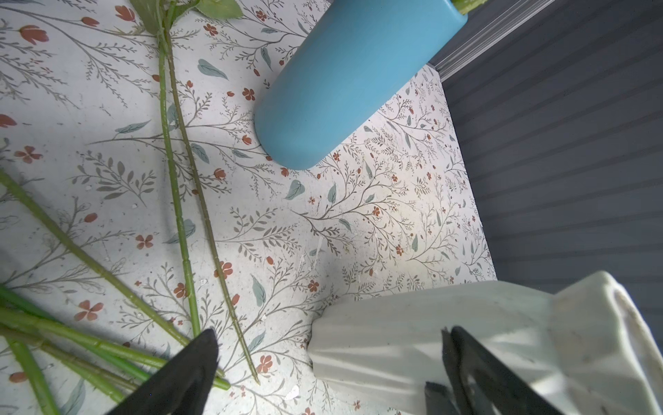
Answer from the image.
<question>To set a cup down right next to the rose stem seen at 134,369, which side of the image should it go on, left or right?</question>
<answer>Left.</answer>
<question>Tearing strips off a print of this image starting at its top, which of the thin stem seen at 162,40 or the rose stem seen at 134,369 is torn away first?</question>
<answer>The thin stem.</answer>
